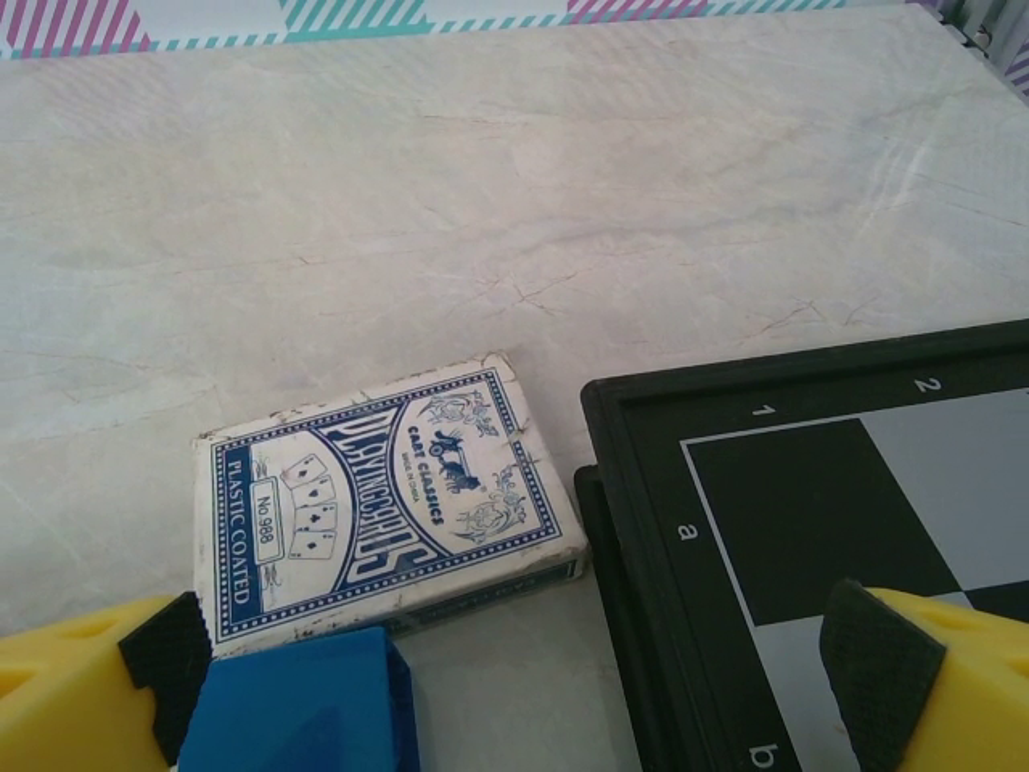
Can you tell me whether the white-and-blue pack or the blue block is closer to the camera? Reply in plain English.
The nearer one is the blue block.
Work out how long the white-and-blue pack is. Reply in plain English.
Looks like 8.9 cm.
